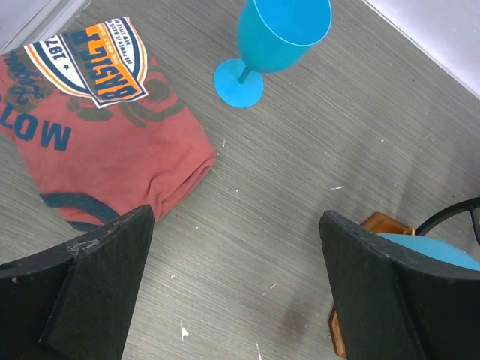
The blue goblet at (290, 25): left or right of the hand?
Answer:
right
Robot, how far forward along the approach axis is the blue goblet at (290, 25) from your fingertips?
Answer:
262 mm
